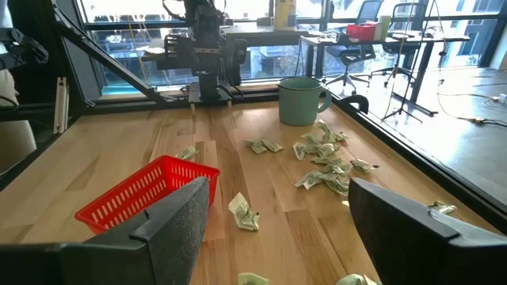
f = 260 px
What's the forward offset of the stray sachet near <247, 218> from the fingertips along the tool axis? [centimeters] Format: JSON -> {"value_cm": 21.8}
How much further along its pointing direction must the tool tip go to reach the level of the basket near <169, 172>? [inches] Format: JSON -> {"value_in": 11.0}
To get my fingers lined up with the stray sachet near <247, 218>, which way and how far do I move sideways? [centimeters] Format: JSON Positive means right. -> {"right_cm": -2.5}
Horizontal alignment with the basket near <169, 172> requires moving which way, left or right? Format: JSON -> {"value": "left"}
